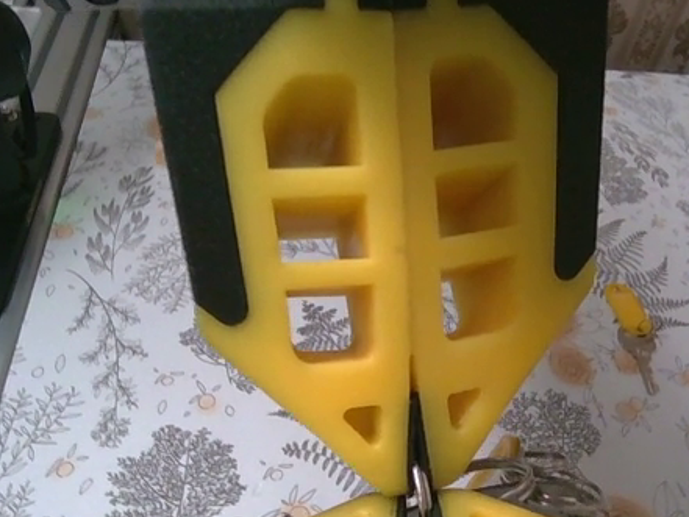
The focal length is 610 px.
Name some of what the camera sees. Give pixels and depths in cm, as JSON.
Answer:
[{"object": "yellow key", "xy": [625, 322], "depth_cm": 39.3}]

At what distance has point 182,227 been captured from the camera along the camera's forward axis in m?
0.072

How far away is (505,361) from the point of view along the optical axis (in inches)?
3.20

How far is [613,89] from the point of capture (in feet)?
2.096

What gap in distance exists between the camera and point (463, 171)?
75 millimetres

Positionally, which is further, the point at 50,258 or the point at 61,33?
the point at 61,33

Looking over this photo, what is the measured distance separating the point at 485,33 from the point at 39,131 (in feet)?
1.553

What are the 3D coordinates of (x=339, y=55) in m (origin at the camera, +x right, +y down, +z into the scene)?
(0.000, -0.022, 0.069)

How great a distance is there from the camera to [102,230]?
42.1cm

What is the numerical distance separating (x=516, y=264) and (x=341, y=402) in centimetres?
2.9

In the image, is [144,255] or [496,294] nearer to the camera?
[496,294]

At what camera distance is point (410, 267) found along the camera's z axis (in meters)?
0.076

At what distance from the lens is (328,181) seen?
0.072 metres

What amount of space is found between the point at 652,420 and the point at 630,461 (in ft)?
0.117

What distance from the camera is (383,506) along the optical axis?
8.1 cm

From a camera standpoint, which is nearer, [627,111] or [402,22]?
[402,22]

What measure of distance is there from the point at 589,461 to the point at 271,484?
17.3 centimetres

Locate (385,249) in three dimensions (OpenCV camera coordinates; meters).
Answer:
(0.005, -0.001, 0.074)
